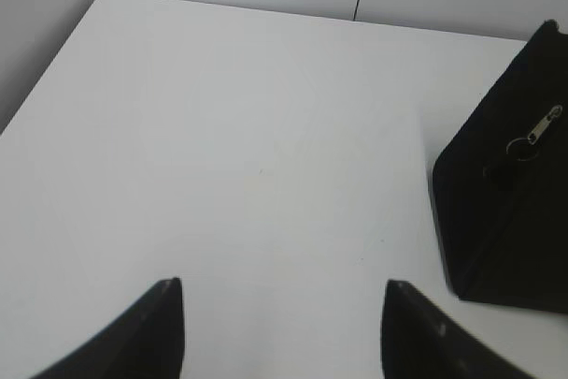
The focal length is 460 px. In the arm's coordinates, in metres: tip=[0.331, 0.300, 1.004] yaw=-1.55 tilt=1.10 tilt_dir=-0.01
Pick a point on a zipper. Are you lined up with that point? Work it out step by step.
Zipper: pixel (537, 132)
Where the gripper would land if lowered straight down: below the picture
Offset right in the picture ≈ 0.181 m
Offset up in the picture ≈ 0.184 m
Picture right, in the arm's axes = (cos(yaw), sin(yaw)) = (cos(-1.55), sin(-1.55)) = (0.021, -1.000)
Picture up, in the arm's axes = (-sin(yaw), cos(yaw)) = (1.000, 0.021)
Move = offset right · picture right + offset up · picture up = 0.181 · (0.021, -1.000) + 0.184 · (1.000, 0.021) = (0.188, -0.177) m
New position = tip + move = (0.331, 0.300) + (0.188, -0.177) = (0.519, 0.123) m
Distance to move = √(0.188² + (-0.177)²) = 0.258 m
Lined up (within 0.02 m)? 0.258 ≥ 0.02, so no
